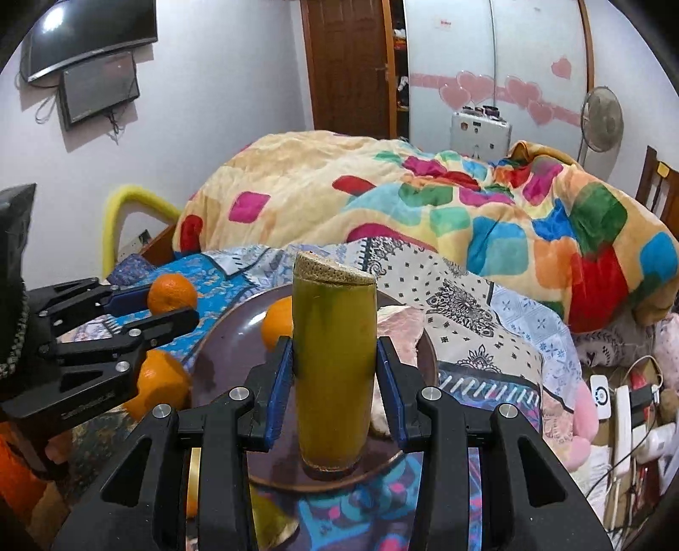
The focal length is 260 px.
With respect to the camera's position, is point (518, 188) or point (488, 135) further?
point (488, 135)

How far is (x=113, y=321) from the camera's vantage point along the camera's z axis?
269 mm

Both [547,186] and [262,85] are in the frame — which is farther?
[262,85]

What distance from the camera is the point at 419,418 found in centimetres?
6.9

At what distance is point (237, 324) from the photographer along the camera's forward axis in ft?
0.77

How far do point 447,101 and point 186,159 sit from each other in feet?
5.64

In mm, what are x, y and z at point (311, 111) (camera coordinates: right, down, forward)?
(-211, -1738, 2283)

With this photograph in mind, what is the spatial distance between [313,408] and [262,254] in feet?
1.22

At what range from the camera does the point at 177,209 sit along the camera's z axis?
1.25 metres

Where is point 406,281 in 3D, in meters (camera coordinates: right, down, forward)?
(0.099, 0.000, 0.339)

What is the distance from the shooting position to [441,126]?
1.49 m

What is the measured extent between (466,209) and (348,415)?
1.525ft

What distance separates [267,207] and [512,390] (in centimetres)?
51.0

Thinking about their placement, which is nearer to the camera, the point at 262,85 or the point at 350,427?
the point at 350,427

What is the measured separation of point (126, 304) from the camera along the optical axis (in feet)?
0.46

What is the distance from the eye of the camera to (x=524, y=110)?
1125 mm

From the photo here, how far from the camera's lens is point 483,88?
3.869 feet
